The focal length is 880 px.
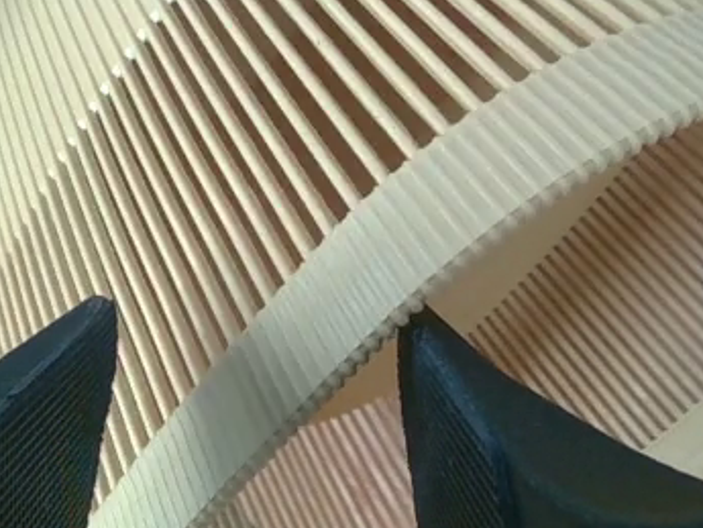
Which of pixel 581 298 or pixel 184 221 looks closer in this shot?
pixel 184 221

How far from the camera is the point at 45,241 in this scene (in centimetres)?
20.4

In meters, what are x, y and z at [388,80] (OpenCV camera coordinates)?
(0.006, -0.033, 0.156)

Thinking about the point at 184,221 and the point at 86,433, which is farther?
the point at 184,221

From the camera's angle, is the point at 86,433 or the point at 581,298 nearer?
the point at 86,433

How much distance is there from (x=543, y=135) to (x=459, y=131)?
1.3cm

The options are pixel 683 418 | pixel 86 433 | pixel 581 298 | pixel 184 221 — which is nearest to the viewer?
pixel 86 433

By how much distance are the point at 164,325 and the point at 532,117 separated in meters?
0.08

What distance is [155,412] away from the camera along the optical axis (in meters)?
0.16

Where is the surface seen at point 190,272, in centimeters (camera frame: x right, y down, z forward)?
(-3.1, 0.1, 16.7)

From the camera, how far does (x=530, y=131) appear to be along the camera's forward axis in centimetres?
13.1

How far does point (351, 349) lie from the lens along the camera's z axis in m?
0.13

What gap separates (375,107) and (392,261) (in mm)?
31

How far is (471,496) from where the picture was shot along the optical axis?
0.297 ft

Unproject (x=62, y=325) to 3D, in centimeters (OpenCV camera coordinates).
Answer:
(-4.3, 0.9, 12.7)

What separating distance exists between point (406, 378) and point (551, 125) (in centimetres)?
4.3

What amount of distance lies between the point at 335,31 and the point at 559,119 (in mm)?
56

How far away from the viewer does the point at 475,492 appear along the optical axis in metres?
0.09

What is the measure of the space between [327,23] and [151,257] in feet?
0.19

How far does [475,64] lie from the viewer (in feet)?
0.47

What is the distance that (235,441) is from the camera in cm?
14.1

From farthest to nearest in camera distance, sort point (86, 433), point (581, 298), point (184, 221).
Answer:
point (581, 298) > point (184, 221) > point (86, 433)

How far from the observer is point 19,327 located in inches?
8.14
